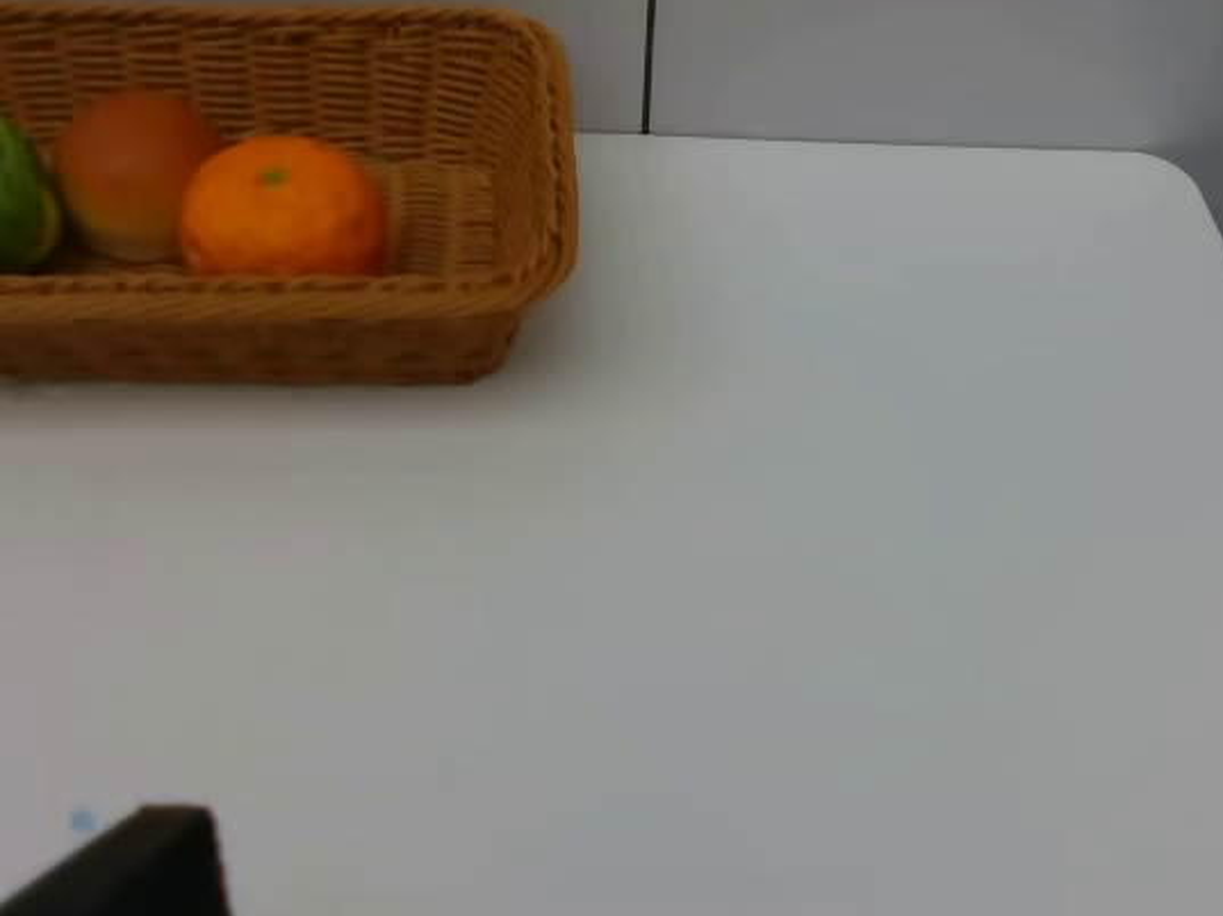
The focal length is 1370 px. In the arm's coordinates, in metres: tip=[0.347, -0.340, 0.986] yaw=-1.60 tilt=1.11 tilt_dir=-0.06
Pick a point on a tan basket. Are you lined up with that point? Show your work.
Tan basket: pixel (274, 338)
Spot straight below the gripper: below the image
Error right in the image ≈ -0.151 m
Error up in the image ≈ 0.318 m
Image right, in the arm's axes = (cos(yaw), sin(yaw)) = (cos(-1.60), sin(-1.60)) = (-0.029, -1.000)
Image up, in the arm's axes = (-sin(yaw), cos(yaw)) = (1.000, -0.029)
Move = error right · image right + error up · image up = -0.151 · (-0.029, -1.000) + 0.318 · (1.000, -0.029) = (0.322, 0.142) m
New position = tip + move = (0.347, -0.340) + (0.322, 0.142) = (0.669, -0.198) m
Length of the move = √(0.322² + 0.142²) = 0.352 m
Lined up (within 0.02 m)? 0.352 ≥ 0.02, so no
